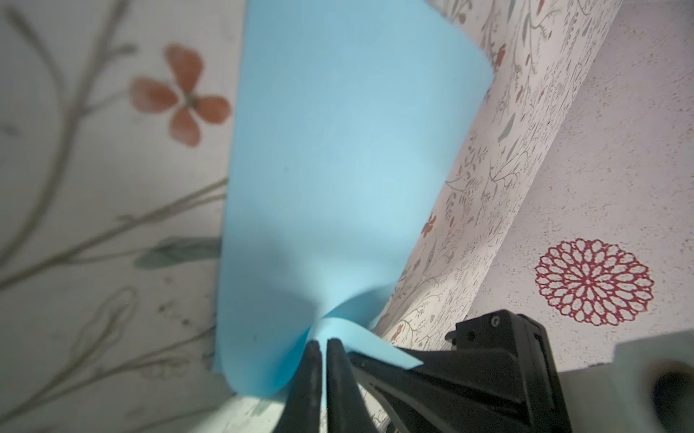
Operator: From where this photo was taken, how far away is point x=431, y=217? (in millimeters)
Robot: Approximately 152 mm
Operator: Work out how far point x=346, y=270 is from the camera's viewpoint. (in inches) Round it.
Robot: Approximately 4 in
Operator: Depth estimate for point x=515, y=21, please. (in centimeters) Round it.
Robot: Approximately 13 cm
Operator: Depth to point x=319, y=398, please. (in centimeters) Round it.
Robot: Approximately 7 cm
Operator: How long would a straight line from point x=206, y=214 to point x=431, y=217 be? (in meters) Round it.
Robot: Approximately 0.14 m
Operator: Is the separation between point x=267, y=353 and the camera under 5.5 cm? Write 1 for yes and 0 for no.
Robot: 0
